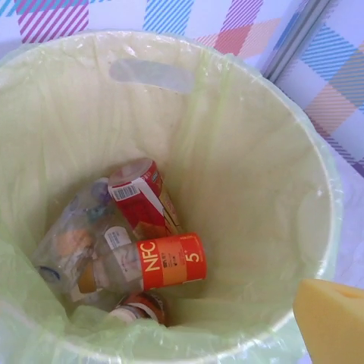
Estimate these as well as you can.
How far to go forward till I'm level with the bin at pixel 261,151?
7.6 inches forward.
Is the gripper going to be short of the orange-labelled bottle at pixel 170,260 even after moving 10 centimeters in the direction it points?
Yes.
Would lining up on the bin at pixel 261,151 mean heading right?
Yes.
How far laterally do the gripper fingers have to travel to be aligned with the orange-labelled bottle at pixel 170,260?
It's 1.2 inches right.
